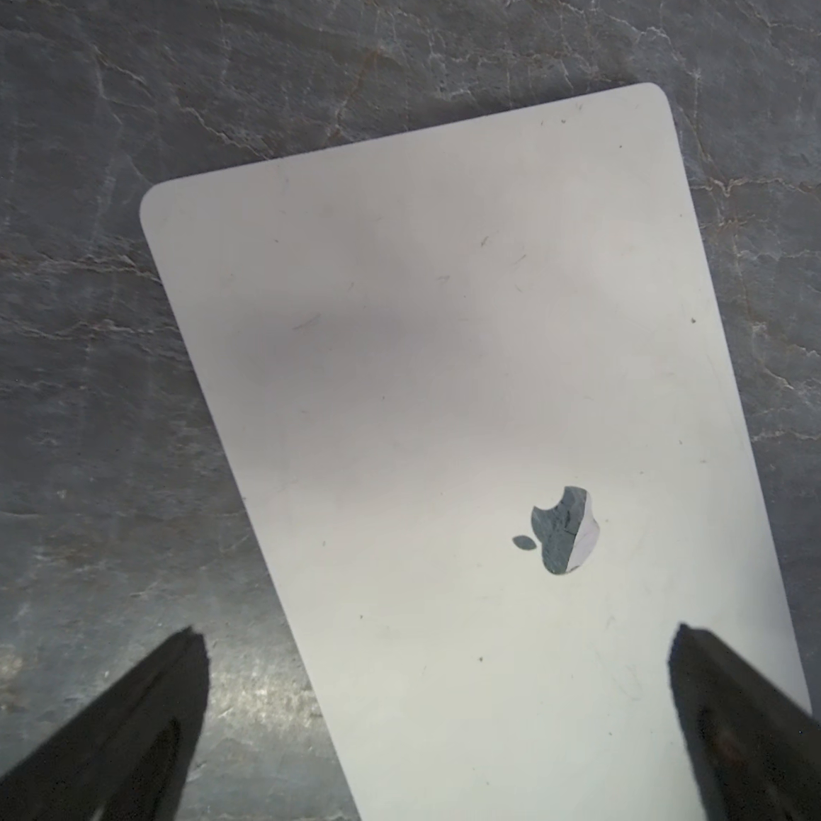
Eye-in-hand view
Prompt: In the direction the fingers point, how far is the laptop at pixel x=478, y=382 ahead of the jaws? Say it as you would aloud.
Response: Four inches

